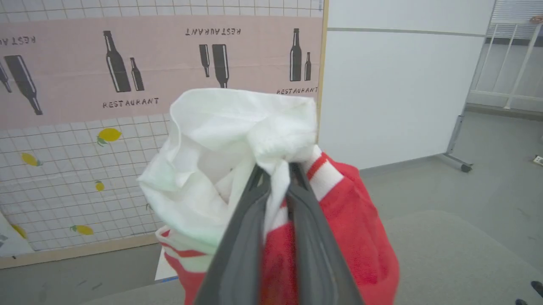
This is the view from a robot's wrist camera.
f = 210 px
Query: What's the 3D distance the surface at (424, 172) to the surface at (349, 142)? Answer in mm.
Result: 637 mm.
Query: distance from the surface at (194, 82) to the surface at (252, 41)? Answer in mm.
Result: 243 mm.
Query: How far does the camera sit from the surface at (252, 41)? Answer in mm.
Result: 704 mm.
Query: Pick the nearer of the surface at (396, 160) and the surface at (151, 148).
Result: The surface at (151, 148).
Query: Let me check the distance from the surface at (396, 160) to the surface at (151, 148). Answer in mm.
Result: 1478 mm.
